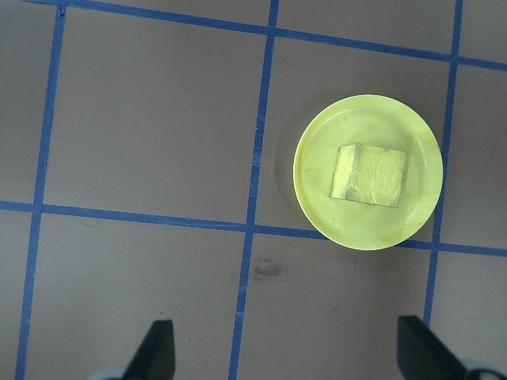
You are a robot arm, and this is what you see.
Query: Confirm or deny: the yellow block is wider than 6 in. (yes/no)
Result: No
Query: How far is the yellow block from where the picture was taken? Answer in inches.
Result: 15.3 in
